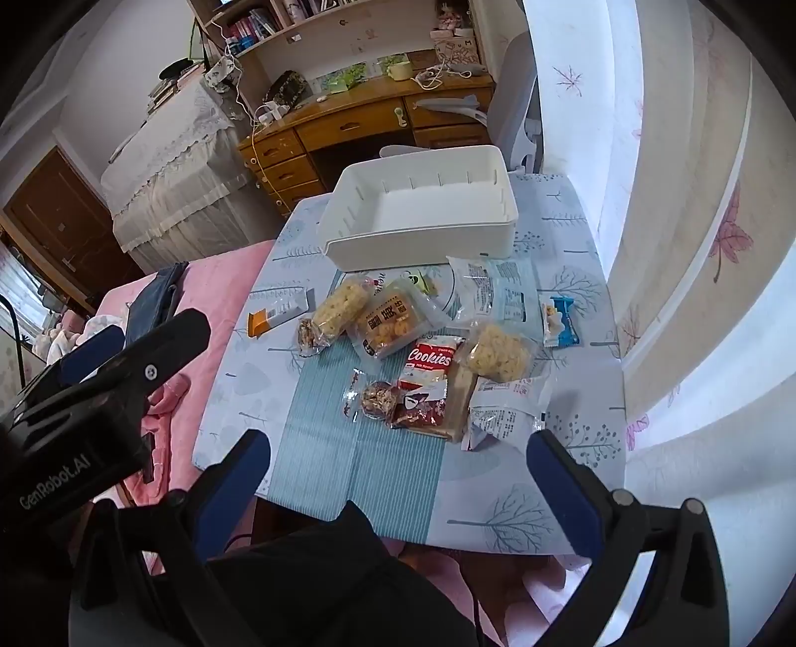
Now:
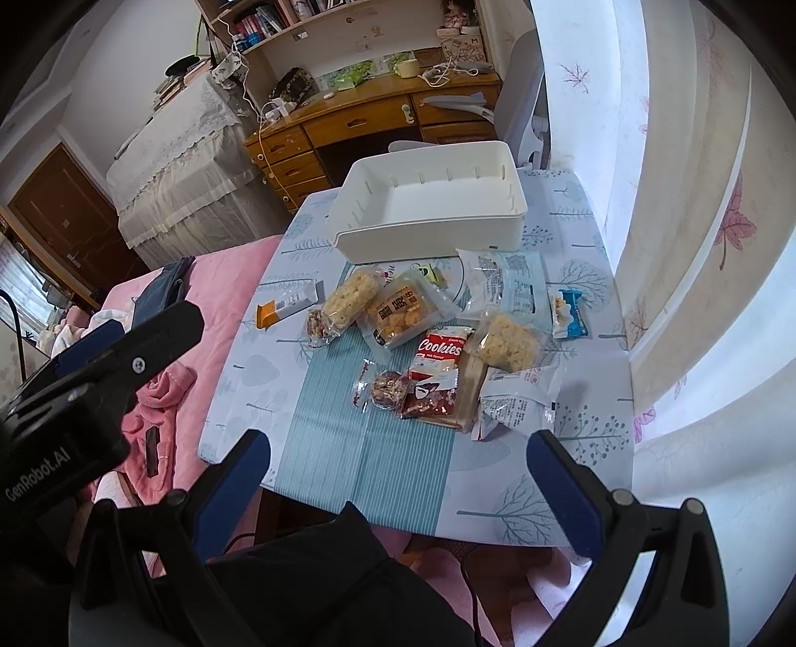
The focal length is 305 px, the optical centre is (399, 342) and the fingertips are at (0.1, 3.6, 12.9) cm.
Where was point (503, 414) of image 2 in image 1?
[492, 426]
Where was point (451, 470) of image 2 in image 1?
[442, 480]
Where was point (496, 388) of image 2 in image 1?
[485, 399]
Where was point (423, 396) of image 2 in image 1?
[412, 406]
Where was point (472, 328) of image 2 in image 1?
[462, 338]
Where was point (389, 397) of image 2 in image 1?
[379, 407]
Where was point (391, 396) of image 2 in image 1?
[380, 406]
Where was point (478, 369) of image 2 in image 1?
[468, 379]
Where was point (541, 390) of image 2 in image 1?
[531, 401]
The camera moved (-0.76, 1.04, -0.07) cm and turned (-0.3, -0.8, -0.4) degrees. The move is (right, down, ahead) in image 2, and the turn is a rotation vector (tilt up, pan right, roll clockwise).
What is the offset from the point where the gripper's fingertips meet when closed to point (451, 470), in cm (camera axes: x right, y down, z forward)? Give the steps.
Same point in image 1: (442, 480)
Lens distortion: small
Corrected for the turn = (442, 480) rotated by (0.3, 0.8, 0.4) degrees = (445, 479)
Parallax in y = 479 - 470 = 9 px, too small to triangulate
Depth ≈ 32.3 cm
Right of the camera ≈ 6.0 cm
Down from the camera ≈ 14.6 cm
From the fingertips = (right, down, depth) - fingertips = (6.0, 14.6, 32.3) - (0.1, 3.6, 12.9) = (5.9, 11.0, 19.4) cm
Is that point where the fingertips would close? no
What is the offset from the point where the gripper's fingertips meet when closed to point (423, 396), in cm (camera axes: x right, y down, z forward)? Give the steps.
Same point in image 1: (412, 406)
Lens distortion: small
Corrected for the turn = (412, 406) rotated by (0.3, 0.8, 0.4) degrees = (416, 404)
Parallax in y = 404 - 396 = 8 px, too small to triangulate
Depth ≈ 34.6 cm
Right of the camera = (x - centre x) × depth / focal length = (423 - 399) × 34.6 / 305 = 2.7 cm
Down from the camera = (y - centre y) × depth / focal length = (396 - 342) × 34.6 / 305 = 6.1 cm
From the fingertips = (right, down, depth) - fingertips = (2.7, 6.1, 34.6) - (0.1, 3.6, 12.9) = (2.6, 2.5, 21.7) cm
Is that point where the fingertips would close? no
